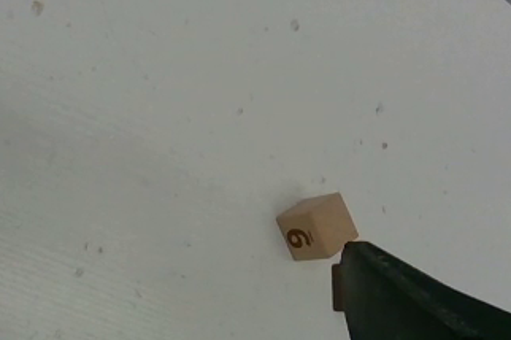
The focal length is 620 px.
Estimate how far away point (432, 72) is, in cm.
49.0
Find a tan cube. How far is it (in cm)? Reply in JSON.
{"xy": [318, 226], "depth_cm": 35.7}
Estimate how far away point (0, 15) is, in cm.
30.7
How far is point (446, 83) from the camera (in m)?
0.498
